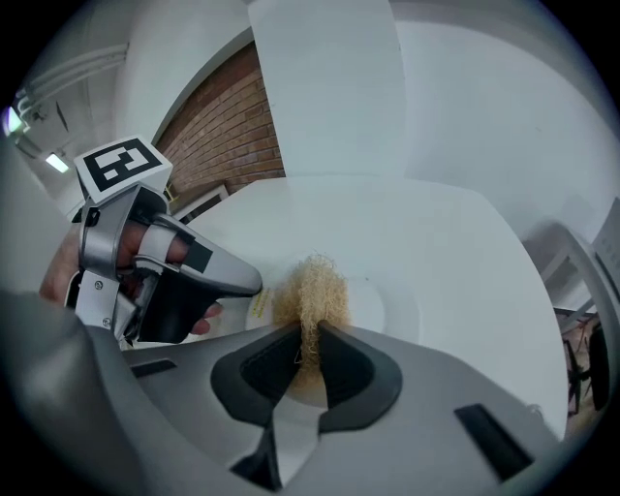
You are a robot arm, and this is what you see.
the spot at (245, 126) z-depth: 61.0cm
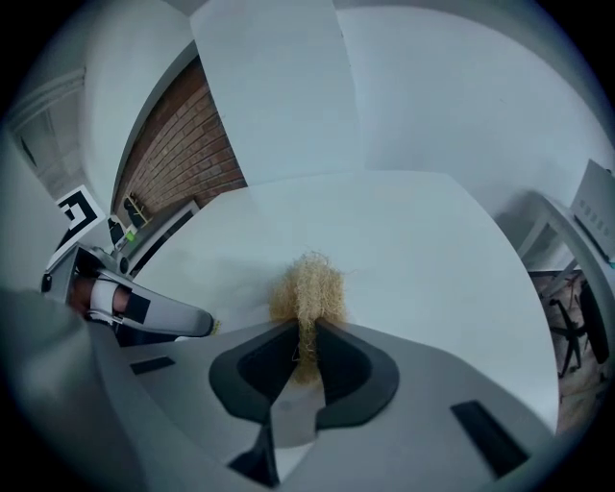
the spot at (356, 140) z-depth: 30.8cm
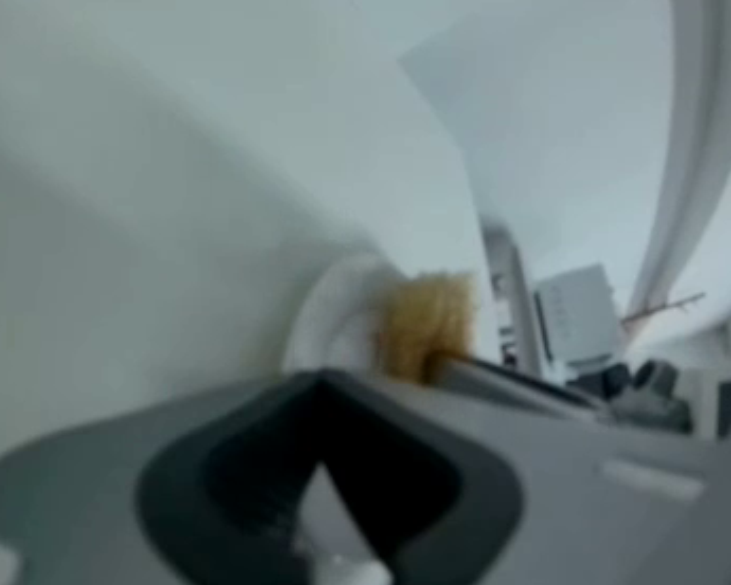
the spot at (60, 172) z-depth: 6.8cm
